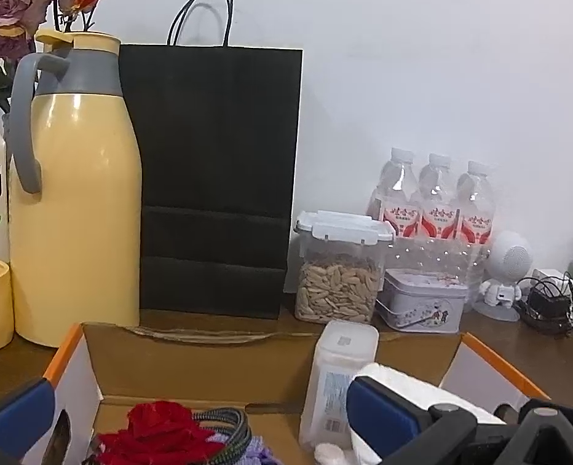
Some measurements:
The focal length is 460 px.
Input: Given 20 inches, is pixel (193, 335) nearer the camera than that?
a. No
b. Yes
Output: b. Yes
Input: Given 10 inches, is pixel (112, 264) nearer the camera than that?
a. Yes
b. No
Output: b. No
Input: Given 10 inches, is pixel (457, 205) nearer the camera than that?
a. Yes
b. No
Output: b. No
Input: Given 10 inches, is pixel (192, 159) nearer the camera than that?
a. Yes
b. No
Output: b. No
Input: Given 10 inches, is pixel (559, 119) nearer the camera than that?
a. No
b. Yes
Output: a. No
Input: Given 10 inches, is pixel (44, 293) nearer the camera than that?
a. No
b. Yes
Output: a. No
